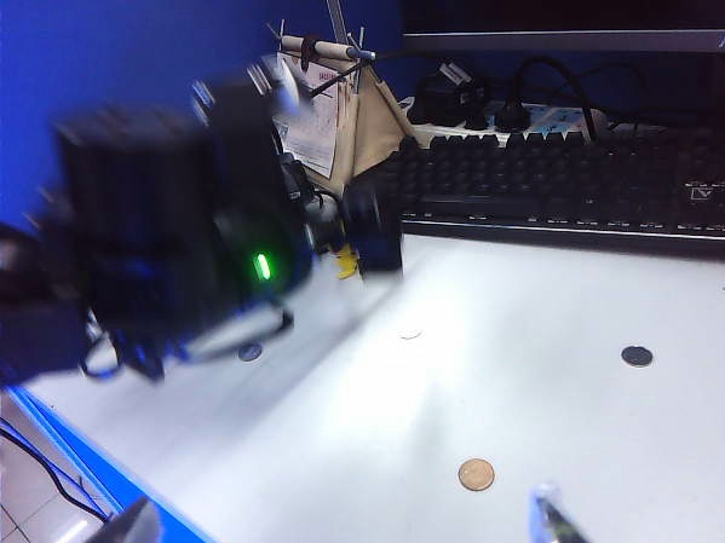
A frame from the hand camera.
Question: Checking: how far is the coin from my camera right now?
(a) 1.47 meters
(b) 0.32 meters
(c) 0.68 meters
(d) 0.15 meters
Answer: (b) 0.32 meters

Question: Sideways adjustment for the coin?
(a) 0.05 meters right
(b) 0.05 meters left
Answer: (a) 0.05 meters right

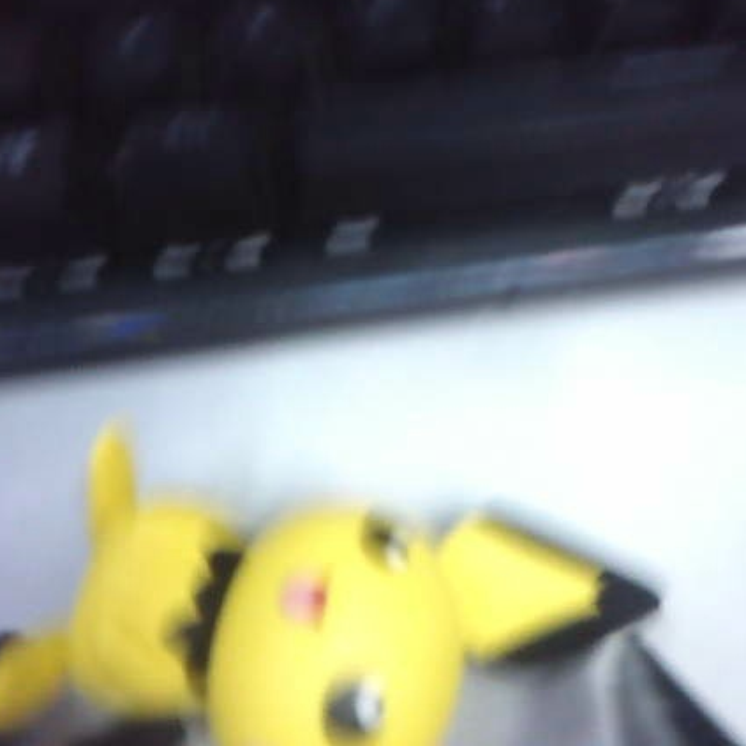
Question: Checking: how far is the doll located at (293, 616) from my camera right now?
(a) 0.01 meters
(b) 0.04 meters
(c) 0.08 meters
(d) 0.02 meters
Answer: (c) 0.08 meters

